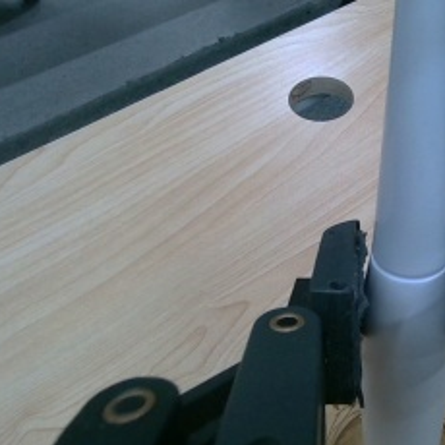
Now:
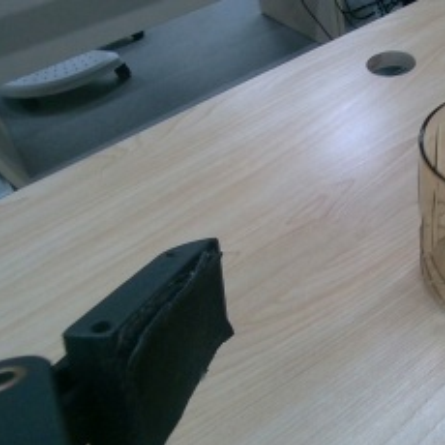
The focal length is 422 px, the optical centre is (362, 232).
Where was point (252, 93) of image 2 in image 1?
[130, 131]
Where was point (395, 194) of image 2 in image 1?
hidden
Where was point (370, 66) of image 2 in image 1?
[296, 96]
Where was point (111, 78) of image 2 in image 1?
[14, 1]
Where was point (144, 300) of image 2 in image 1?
on the gripper
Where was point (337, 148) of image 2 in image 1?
[233, 240]
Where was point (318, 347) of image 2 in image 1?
out of view
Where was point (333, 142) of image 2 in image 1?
[229, 229]
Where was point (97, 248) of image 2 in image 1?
out of view
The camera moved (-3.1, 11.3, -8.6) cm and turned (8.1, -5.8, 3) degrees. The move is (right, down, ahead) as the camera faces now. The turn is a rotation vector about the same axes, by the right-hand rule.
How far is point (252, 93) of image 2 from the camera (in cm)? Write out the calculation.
Match in image 1: (130, 131)
Lens distortion: small
Without the rotation = (130, 131) rotated by (-8.1, 5.8, -3) degrees = (184, 206)
Parallax in y = 206 - 93 = 113 px
Pixels from centre = 206 - 232 = -26 px
Depth = (focal length * move down - pixels from centre * move ahead) / parallax = (422 * 11.3 - (-26) * (-8.6)) / 113 = (4768.6 - 223.6) / 113 = 4545 / 113 = 40.2 cm
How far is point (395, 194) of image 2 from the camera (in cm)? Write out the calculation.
Match in image 1: hidden, so can't triangulate
Depth by eye: about 30.4 cm
